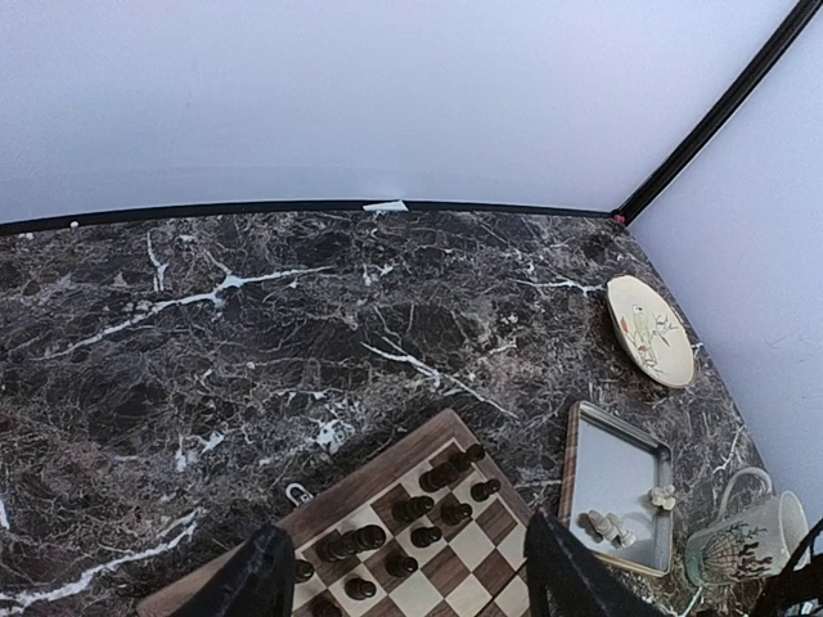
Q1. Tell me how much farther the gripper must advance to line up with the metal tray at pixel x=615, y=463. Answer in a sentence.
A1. Ignoring sideways offset, the metal tray at pixel x=615, y=463 is ahead of the fingertips along the approach axis by 0.271 m.

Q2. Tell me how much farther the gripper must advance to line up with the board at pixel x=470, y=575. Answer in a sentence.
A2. Ignoring sideways offset, the board at pixel x=470, y=575 is ahead of the fingertips along the approach axis by 0.119 m.

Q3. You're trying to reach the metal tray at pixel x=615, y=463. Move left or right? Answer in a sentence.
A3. Horizontally, the metal tray at pixel x=615, y=463 is offset from the gripper to the right.

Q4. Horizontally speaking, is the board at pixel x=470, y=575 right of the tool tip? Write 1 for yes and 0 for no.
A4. 1

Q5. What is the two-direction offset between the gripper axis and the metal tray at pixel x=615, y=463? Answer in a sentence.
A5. The sideways and vertical offset from the gripper's axis to the metal tray at pixel x=615, y=463 is 0.240 m to the right and 0.250 m down.

